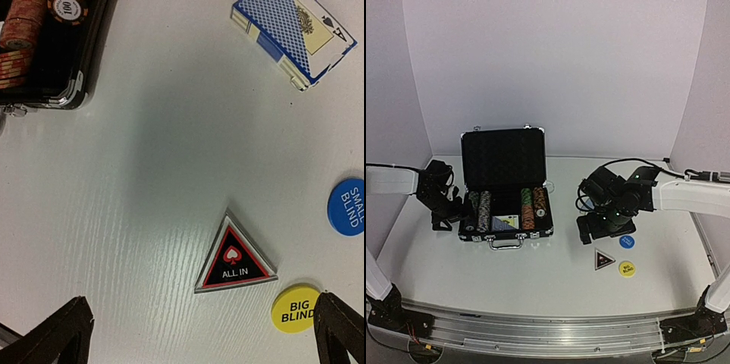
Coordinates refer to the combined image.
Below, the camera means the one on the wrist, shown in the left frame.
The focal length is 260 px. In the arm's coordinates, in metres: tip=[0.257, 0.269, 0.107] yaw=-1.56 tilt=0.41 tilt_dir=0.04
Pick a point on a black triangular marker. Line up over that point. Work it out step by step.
Black triangular marker: at (235, 261)
Where the gripper would land: (202, 240)
Gap right in the picture ≈ 0.025 m
Gap up in the picture ≈ -0.017 m
Picture right, in the arm's axes = (cos(yaw), sin(yaw)) = (cos(-1.56), sin(-1.56)) = (0.011, -1.000)
Picture up, in the arm's axes = (-sin(yaw), cos(yaw)) = (1.000, 0.011)
Move = gap right × picture right + gap up × picture up = 0.025 × (0.011, -1.000) + (-0.017) × (1.000, 0.011) = (-0.017, -0.025) m
Goal = tip + move = (0.257, 0.269) + (-0.017, -0.025) = (0.240, 0.244) m
Length of the move = √((-0.017)² + (-0.025)²) = 0.030 m
Lined up already (within 0.02 m)? 0.030 ≥ 0.02, so no
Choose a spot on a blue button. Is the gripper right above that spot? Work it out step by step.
Blue button: at (351, 206)
Where the gripper would land: (202, 240)
Gap right in the picture ≈ 0.126 m
Gap up in the picture ≈ 0.025 m
Picture right, in the arm's axes = (cos(yaw), sin(yaw)) = (cos(-1.56), sin(-1.56)) = (0.011, -1.000)
Picture up, in the arm's axes = (-sin(yaw), cos(yaw)) = (1.000, 0.011)
Move = gap right × picture right + gap up × picture up = 0.126 × (0.011, -1.000) + 0.025 × (1.000, 0.011) = (0.026, -0.126) m
Goal = tip + move = (0.257, 0.269) + (0.026, -0.126) = (0.283, 0.143) m
Length of the move = √(0.026² + (-0.126)²) = 0.129 m
Lined up (within 0.02 m)? 0.129 ≥ 0.02, so no
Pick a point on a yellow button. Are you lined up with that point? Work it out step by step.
Yellow button: at (297, 307)
Where the gripper would land: (202, 240)
Gap right in the picture ≈ 0.083 m
Gap up in the picture ≈ -0.066 m
Picture right, in the arm's axes = (cos(yaw), sin(yaw)) = (cos(-1.56), sin(-1.56)) = (0.011, -1.000)
Picture up, in the arm's axes = (-sin(yaw), cos(yaw)) = (1.000, 0.011)
Move = gap right × picture right + gap up × picture up = 0.083 × (0.011, -1.000) + (-0.066) × (1.000, 0.011) = (-0.065, -0.084) m
Goal = tip + move = (0.257, 0.269) + (-0.065, -0.084) = (0.192, 0.185) m
Length of the move = √((-0.065)² + (-0.084)²) = 0.106 m
Lined up (within 0.02 m)? 0.106 ≥ 0.02, so no
